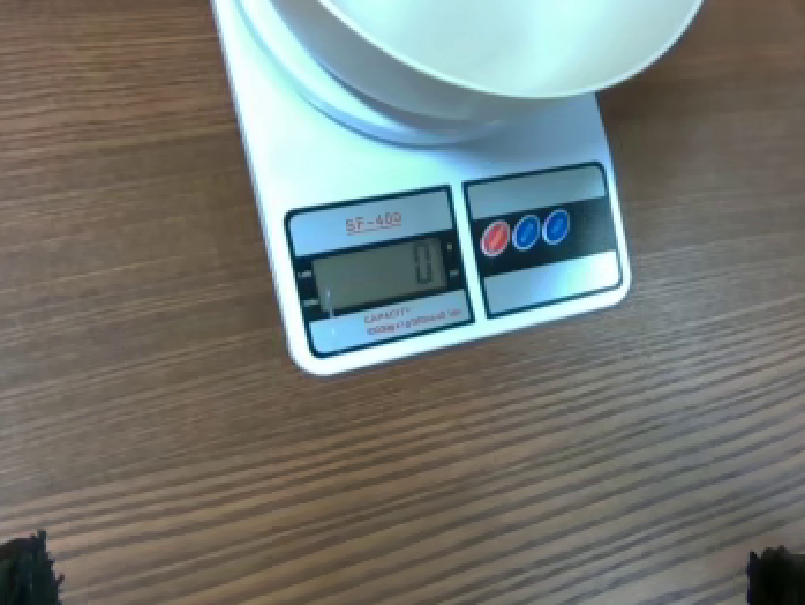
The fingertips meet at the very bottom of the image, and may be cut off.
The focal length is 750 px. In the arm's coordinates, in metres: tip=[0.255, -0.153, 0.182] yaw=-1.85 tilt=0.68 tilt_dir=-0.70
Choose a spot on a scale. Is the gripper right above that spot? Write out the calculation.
Scale: at (444, 229)
Going straight down, the gripper lands at: (257, 486)
Offset right in the image ≈ 0.066 m
Offset up in the image ≈ 0.099 m
Image right, in the arm's axes = (cos(yaw), sin(yaw)) = (cos(-1.85), sin(-1.85)) = (-0.276, -0.961)
Image up, in the arm's axes = (-sin(yaw), cos(yaw)) = (0.961, -0.276)
Move = offset right × image right + offset up × image up = 0.066 × (-0.276, -0.961) + 0.099 × (0.961, -0.276) = (0.077, -0.091) m
Target = tip + move = (0.255, -0.153) + (0.077, -0.091) = (0.332, -0.244) m
Length of the move = √(0.077² + (-0.091)²) = 0.119 m
Lined up (within 0.02 m)? 0.119 ≥ 0.02, so no
